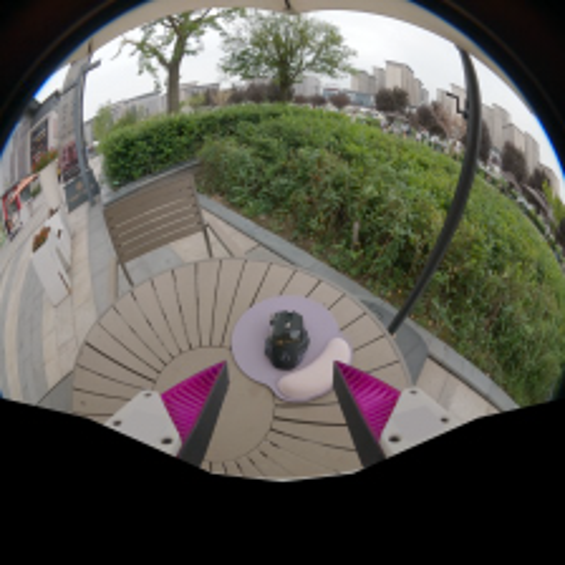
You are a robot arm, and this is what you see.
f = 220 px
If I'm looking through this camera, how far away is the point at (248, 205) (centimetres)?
It's 223.5 cm away.
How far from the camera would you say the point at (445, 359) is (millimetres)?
The camera is 1129 mm from the point at (445, 359).
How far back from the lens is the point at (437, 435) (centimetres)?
The point at (437, 435) sits about 5.3 cm away.
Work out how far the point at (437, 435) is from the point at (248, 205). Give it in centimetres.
roughly 238.8 cm
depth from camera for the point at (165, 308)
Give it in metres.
The point at (165, 308) sits about 0.492 m away.
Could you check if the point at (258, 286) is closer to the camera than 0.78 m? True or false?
true
